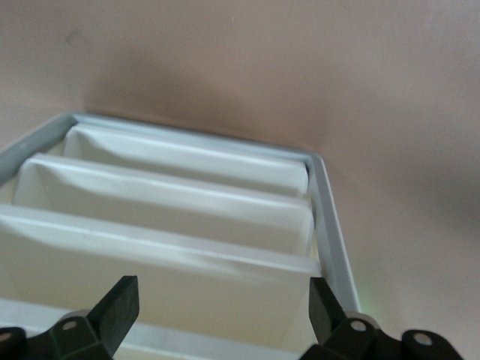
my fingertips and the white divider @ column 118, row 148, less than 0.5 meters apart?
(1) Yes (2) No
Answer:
(1)
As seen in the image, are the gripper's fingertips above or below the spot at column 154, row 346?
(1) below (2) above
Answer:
(2)
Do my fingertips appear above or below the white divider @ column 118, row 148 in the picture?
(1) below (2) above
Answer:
(1)
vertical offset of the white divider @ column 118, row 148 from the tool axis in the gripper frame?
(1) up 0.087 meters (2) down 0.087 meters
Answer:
(1)
